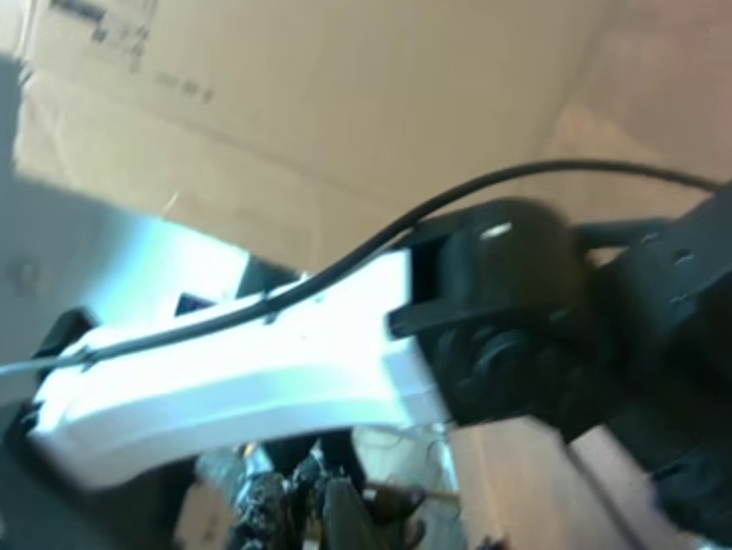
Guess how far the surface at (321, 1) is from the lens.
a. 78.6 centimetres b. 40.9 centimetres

a

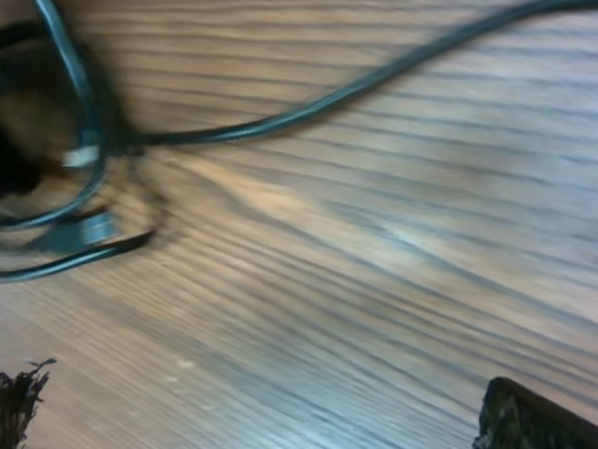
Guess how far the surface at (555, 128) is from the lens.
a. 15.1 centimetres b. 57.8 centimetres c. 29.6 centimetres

a

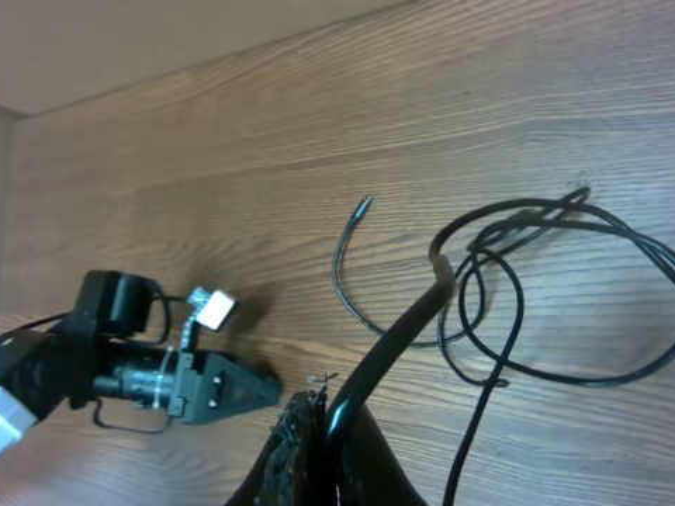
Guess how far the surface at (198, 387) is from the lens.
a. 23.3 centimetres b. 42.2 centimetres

b

